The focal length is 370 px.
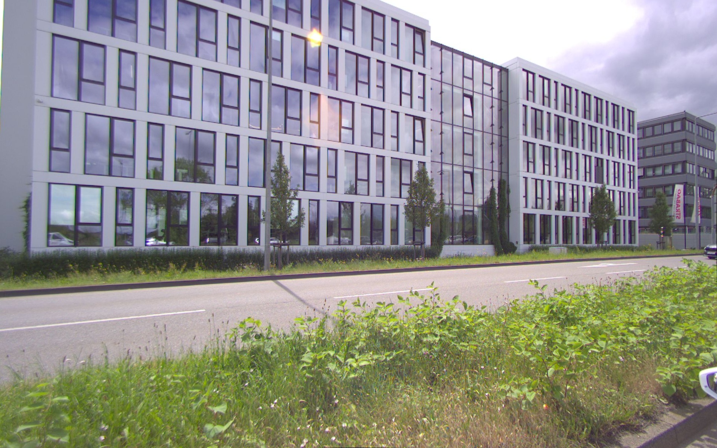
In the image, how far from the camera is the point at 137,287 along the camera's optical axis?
9.03m

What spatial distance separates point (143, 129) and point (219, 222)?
617cm

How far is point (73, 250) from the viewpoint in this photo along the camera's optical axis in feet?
57.6

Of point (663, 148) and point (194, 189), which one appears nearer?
point (194, 189)

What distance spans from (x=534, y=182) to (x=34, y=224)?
130 feet

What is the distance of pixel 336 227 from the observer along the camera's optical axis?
85.6ft

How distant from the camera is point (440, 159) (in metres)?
32.5

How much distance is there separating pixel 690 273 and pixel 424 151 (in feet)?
79.3

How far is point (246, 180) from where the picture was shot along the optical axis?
74.5 feet

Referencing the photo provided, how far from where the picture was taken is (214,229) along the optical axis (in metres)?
22.8

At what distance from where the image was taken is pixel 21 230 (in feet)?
58.4

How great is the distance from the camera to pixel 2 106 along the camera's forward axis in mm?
21275

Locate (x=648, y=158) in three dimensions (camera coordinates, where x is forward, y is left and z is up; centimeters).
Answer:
(6294, -4923, 1129)

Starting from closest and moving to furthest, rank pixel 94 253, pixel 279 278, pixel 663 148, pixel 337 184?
1. pixel 279 278
2. pixel 94 253
3. pixel 337 184
4. pixel 663 148

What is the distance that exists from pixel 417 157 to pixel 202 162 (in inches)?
635

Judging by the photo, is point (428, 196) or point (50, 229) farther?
point (428, 196)

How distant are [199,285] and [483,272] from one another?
8977 millimetres

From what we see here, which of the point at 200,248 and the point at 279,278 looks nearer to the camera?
the point at 279,278

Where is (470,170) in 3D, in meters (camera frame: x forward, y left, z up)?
(35.02, -10.39, 5.19)

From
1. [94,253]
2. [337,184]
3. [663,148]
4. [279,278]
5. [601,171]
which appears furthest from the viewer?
[663,148]

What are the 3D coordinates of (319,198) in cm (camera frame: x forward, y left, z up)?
(2509, 288, 187)

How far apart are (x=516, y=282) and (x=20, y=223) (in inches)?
1062

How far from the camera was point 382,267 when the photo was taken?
13.2 meters
